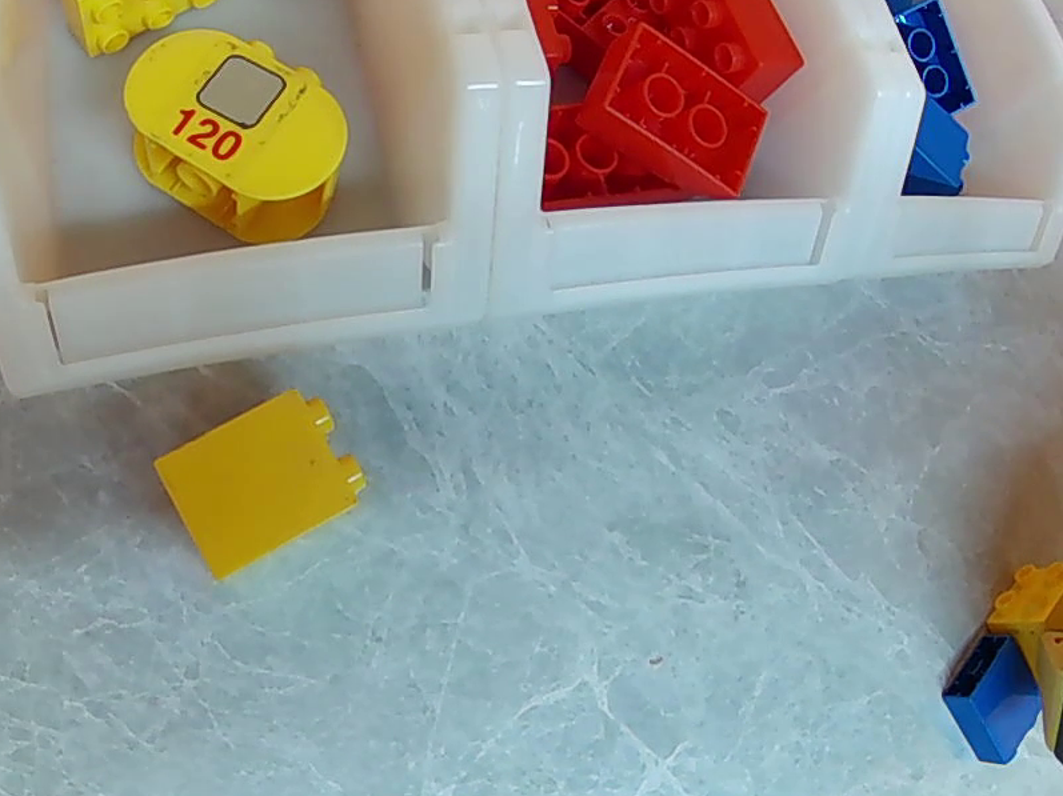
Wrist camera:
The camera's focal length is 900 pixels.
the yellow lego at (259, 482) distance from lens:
20.7 centimeters
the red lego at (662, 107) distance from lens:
23.3 centimeters
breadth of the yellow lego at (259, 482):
3.8 centimeters
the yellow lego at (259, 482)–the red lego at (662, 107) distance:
15.0 centimeters
